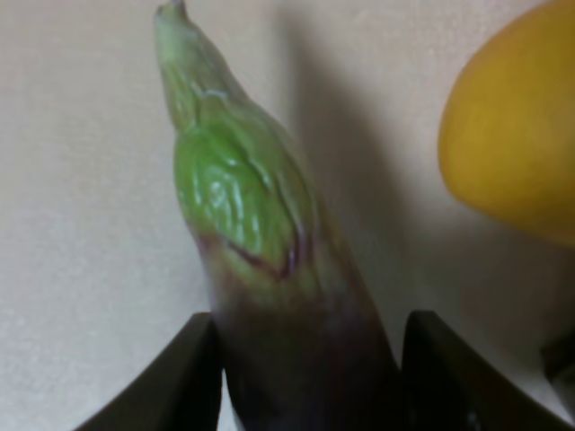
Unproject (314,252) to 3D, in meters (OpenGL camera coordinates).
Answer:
(0.004, -0.006, -0.099)

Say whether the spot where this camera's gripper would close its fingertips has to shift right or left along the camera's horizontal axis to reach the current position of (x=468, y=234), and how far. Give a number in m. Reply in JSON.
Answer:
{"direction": "right", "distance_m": 0.040}

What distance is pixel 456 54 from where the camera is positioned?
12.7 centimetres

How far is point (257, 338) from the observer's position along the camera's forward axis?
3.91 inches

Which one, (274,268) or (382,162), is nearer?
(274,268)

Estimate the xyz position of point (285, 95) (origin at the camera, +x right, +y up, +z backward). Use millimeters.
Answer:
(-2, 29, -130)

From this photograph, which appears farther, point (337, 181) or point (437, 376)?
point (337, 181)

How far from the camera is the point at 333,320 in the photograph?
0.324ft

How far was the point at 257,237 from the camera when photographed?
97 millimetres

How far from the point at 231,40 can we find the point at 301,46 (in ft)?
0.054

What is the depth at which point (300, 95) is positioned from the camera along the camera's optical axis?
13.0 cm

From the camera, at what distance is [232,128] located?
0.323 feet

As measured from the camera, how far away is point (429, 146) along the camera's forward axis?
132 millimetres

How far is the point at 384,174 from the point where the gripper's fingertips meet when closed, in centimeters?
4.6

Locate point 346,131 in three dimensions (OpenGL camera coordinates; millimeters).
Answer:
(13, 21, -132)

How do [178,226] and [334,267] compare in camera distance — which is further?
[178,226]

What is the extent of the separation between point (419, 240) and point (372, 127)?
31 millimetres

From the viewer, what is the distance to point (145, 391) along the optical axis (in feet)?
0.292

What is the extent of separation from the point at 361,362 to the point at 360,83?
65 millimetres

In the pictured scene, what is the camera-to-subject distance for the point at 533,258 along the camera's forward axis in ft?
0.448

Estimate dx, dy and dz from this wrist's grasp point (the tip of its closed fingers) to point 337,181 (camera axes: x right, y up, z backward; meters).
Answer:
(0.008, 0.039, -0.011)

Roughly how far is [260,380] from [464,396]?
0.035 m

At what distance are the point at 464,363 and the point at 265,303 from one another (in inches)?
1.43

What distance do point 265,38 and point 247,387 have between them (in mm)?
78
